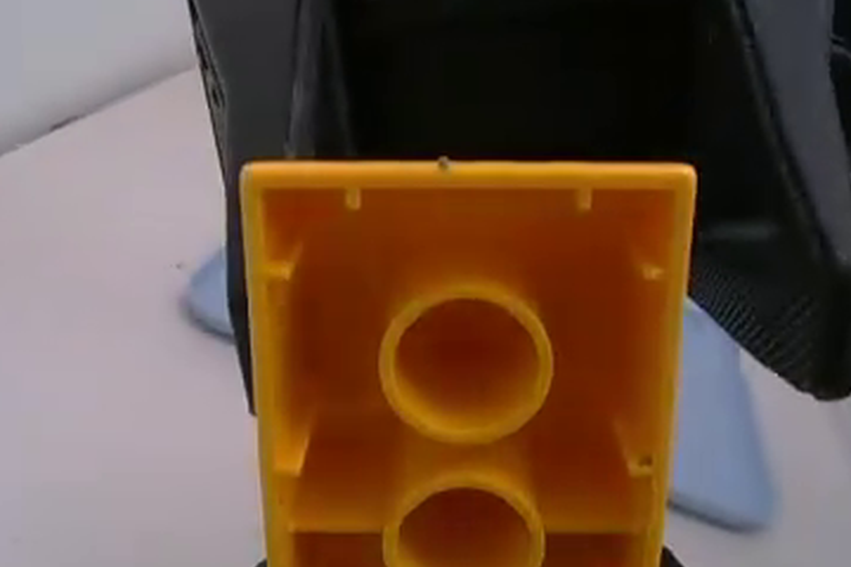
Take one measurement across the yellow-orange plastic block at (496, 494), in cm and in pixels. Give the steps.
Actual size ~ 3.2 cm
Opposite edges: (263, 494), (665, 494)
Size in the image = 665 - 263 = 402 px
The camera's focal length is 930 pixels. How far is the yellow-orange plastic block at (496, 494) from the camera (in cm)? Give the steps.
Depth = focal length * actual size / size in the image = 930 * 3.2 / 402 = 7.4 cm
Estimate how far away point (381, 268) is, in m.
0.07
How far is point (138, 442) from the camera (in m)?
0.44
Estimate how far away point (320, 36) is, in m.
0.12
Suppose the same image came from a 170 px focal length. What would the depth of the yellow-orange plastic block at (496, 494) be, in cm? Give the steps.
Depth = focal length * actual size / size in the image = 170 * 3.2 / 402 = 1.4 cm
